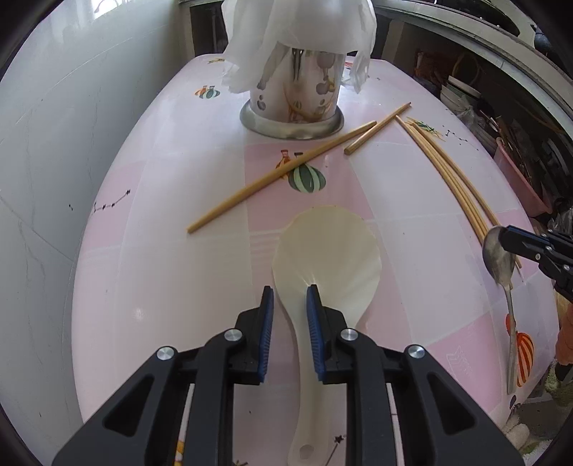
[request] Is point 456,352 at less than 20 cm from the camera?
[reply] yes
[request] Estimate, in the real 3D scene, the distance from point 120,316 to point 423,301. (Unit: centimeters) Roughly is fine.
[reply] ~21 cm
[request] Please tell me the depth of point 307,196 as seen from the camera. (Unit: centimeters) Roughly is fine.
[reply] ~17 cm
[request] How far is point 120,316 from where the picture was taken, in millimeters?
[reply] ~111 mm
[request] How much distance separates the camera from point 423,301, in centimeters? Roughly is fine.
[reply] ~13 cm
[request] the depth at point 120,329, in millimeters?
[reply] ~107 mm
